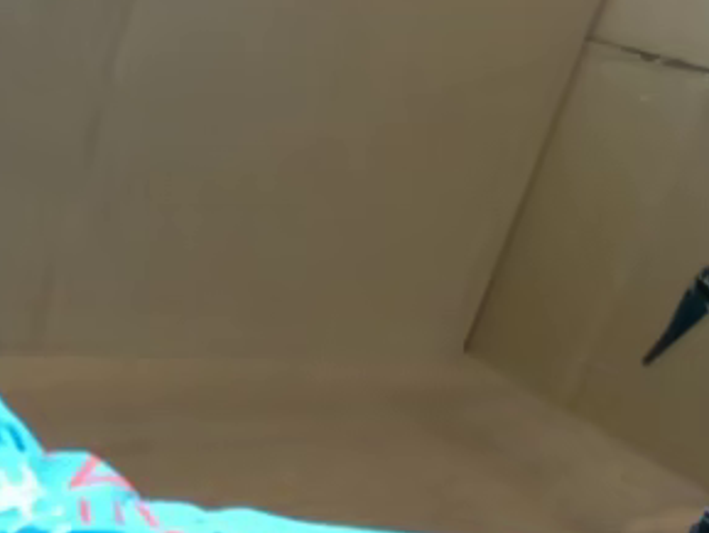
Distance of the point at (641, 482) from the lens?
90.4 centimetres

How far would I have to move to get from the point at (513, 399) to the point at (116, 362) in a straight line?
52.8 centimetres

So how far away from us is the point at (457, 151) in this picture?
98.6 centimetres

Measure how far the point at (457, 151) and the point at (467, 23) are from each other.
15.5 centimetres

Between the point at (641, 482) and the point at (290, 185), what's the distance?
50.8 centimetres

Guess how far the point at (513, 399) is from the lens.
103.4 centimetres

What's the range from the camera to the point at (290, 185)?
82.2 centimetres

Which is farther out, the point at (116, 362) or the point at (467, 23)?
the point at (467, 23)

